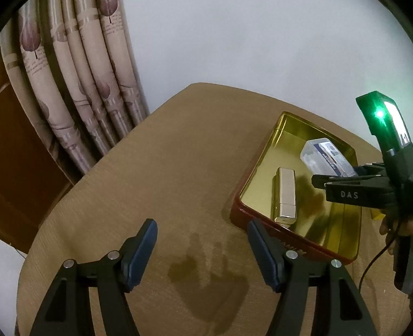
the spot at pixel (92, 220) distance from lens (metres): 0.210
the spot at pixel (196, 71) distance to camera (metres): 0.471
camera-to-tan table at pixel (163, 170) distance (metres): 0.272
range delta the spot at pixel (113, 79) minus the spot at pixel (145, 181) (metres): 0.257
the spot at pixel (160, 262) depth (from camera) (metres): 0.179
